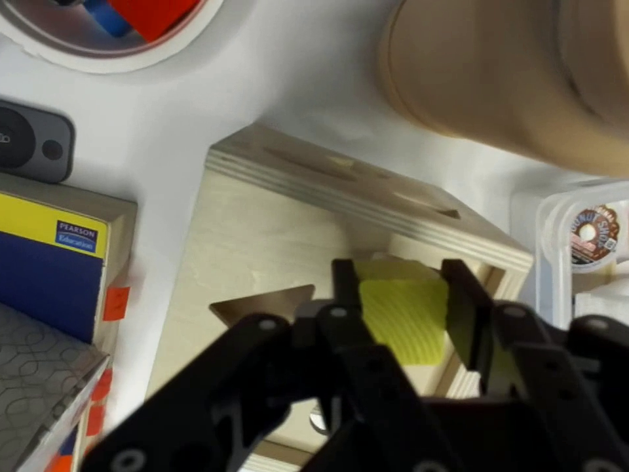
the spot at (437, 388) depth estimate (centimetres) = 23.2
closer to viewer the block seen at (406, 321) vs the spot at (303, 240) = block seen at (406, 321)
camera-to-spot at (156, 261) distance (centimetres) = 34.7
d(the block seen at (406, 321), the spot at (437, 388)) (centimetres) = 9.1
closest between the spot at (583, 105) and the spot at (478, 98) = spot at (583, 105)
